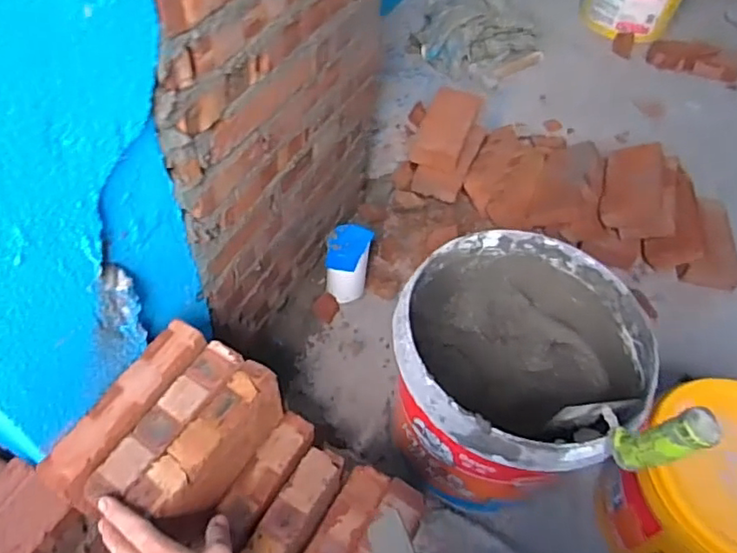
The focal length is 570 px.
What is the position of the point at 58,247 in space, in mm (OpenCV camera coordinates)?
(-274, -26, 480)

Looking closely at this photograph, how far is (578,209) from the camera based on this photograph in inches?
47.22

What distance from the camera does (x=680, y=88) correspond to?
1.613 metres

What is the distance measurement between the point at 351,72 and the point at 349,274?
35.8 centimetres

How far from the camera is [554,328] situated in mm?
892

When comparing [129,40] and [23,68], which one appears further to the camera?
[129,40]

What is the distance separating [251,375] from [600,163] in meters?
0.985

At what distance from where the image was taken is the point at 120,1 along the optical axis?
1.408 feet

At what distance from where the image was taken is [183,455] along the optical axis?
0.598 meters

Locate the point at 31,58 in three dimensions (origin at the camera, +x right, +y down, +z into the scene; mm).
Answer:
(-241, -156, 379)

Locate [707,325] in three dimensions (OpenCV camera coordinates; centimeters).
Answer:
(67.6, 9.4, 120.9)

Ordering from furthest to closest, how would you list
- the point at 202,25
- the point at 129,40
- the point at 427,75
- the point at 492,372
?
the point at 427,75, the point at 492,372, the point at 202,25, the point at 129,40

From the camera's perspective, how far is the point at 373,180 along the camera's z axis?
1297mm

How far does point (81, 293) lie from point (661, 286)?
1158mm

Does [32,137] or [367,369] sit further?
[367,369]

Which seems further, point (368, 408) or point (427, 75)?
point (427, 75)

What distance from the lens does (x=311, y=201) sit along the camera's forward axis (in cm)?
98.0

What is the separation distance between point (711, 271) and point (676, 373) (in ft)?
0.737

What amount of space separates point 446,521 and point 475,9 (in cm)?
124.0

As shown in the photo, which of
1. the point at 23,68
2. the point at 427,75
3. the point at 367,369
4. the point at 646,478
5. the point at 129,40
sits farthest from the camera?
the point at 427,75

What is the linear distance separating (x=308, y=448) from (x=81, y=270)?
1.188 feet

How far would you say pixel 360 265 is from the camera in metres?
1.041

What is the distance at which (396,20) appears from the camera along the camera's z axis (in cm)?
171.1
